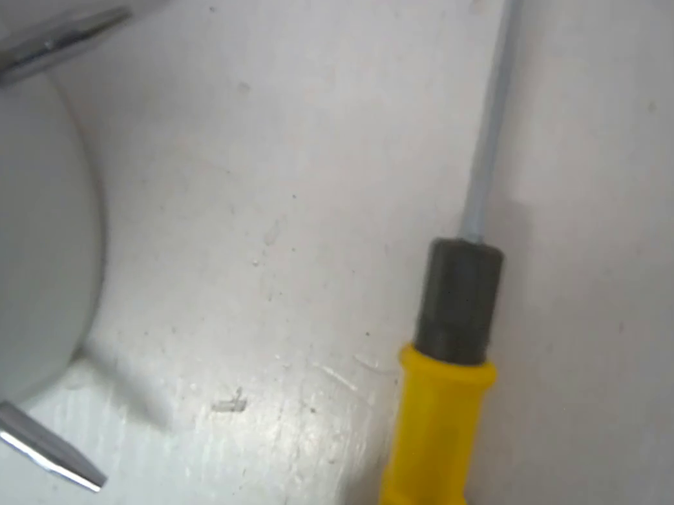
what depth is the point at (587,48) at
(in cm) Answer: 7.8 cm
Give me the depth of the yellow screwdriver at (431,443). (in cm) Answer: 7.3 cm
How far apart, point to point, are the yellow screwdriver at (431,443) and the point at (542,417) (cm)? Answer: 2.7 cm
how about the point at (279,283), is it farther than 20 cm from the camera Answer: No
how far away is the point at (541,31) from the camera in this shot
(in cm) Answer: 7.9 cm
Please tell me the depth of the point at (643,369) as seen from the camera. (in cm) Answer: 7.8 cm
